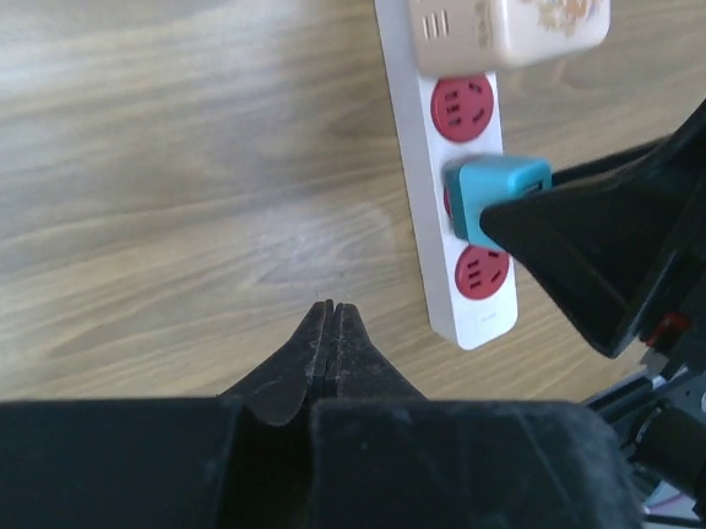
### What depth would a depth sensor at the camera report for the socket at (479, 317)? Report lengths in inches. Number only.
11.0

### Point (595, 274) vs point (326, 147): is the first one farther from the camera? Answer yes or no.
no

### For this image, is the camera closer to point (227, 102) or not, when compared with point (522, 127)? Answer yes or no.
yes

